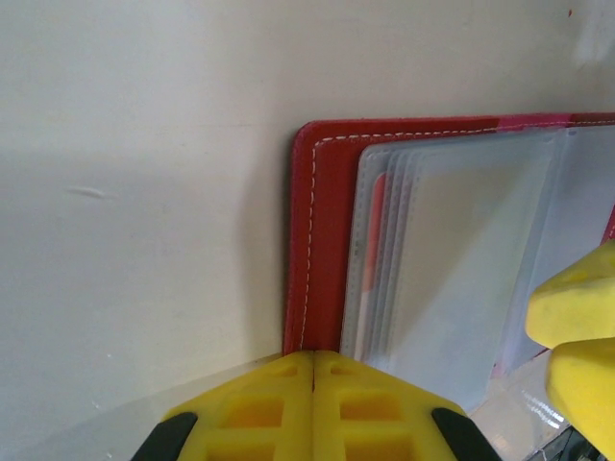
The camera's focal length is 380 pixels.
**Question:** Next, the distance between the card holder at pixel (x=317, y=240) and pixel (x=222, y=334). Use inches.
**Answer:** 1.1

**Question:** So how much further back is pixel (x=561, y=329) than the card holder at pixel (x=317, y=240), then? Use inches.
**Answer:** 1.1

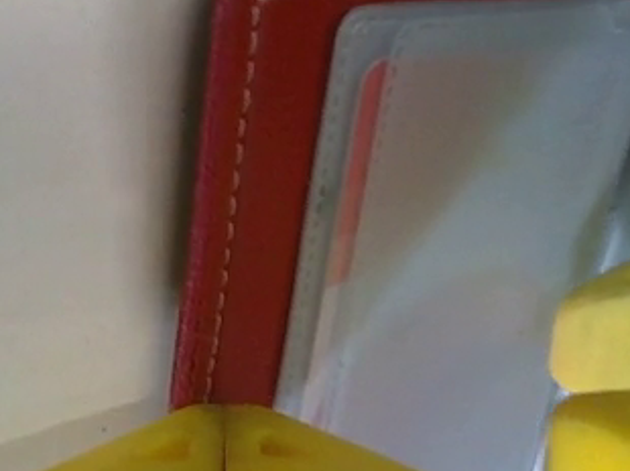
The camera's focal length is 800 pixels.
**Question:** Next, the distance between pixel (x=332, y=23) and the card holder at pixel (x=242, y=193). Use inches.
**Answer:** 0.8

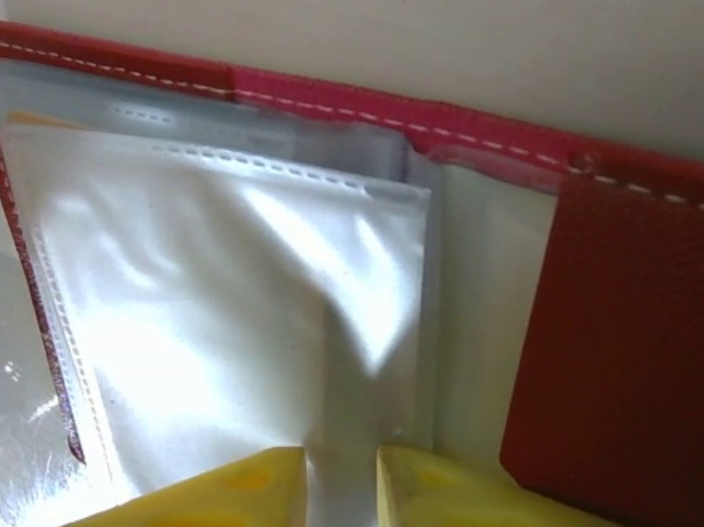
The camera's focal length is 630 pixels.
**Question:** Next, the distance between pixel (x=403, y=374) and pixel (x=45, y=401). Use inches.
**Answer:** 4.9

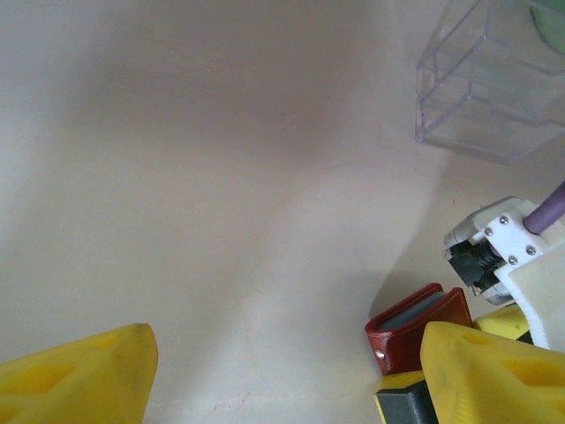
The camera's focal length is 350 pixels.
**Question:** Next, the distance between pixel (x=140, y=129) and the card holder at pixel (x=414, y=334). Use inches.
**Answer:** 8.1

